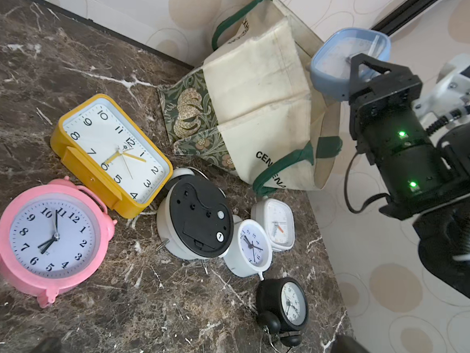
Suppose a coordinate system puts the light blue alarm clock located at (346, 60) at a lower x than the pink clock located at (51, 237). Toward which image side, right or left, does x increase?
(A) right
(B) left

(B) left

If the photo is trimmed a little at a time from the top, which of the pink clock located at (51, 237) or the light blue alarm clock located at (346, 60) gets cut off first?
(A) the light blue alarm clock
(B) the pink clock

(A) the light blue alarm clock

Would it be wrong to deny that the pink clock located at (51, 237) is to the right of the light blue alarm clock located at (346, 60), from the camera's perspective?
(A) yes
(B) no

(B) no

